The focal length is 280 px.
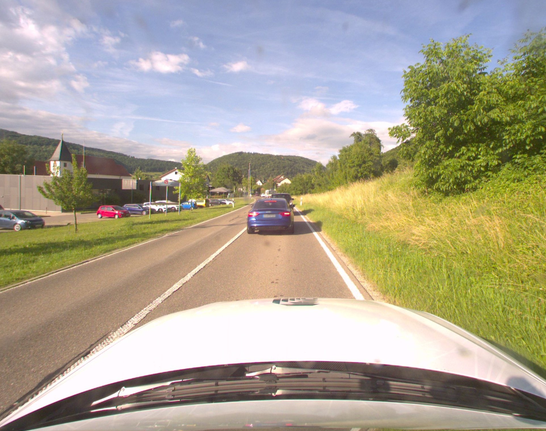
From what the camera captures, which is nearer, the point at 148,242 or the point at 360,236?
the point at 360,236

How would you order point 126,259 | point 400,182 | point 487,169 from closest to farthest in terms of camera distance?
point 126,259, point 487,169, point 400,182

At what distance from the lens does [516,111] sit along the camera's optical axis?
26.5 feet

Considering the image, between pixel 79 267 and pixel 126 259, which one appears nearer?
pixel 79 267

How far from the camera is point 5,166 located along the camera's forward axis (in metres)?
69.4

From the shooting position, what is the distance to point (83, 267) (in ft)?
20.8

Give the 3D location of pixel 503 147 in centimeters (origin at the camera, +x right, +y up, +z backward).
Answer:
(804, 231, -892)

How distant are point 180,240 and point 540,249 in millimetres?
9197

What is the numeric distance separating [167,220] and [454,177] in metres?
18.5

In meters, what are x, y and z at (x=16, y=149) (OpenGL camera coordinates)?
(-63.05, 16.48, -71.97)

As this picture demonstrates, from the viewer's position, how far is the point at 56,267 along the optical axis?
6.69 meters

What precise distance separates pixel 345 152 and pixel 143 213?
30974 millimetres

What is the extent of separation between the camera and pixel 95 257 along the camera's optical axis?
7478 mm

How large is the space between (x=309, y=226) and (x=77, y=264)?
29.1 feet

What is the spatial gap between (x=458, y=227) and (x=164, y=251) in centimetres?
730

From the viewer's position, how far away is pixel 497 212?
5.90 m

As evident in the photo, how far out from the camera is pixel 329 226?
11246 millimetres

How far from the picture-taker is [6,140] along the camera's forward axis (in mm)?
70320

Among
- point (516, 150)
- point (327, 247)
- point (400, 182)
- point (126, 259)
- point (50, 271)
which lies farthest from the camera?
point (400, 182)

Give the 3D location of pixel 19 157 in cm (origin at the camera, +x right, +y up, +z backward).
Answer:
(-6202, 1434, -7175)

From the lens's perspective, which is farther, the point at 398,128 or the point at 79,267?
the point at 398,128

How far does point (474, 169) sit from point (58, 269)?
12683 millimetres

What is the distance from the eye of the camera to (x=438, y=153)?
10786 millimetres
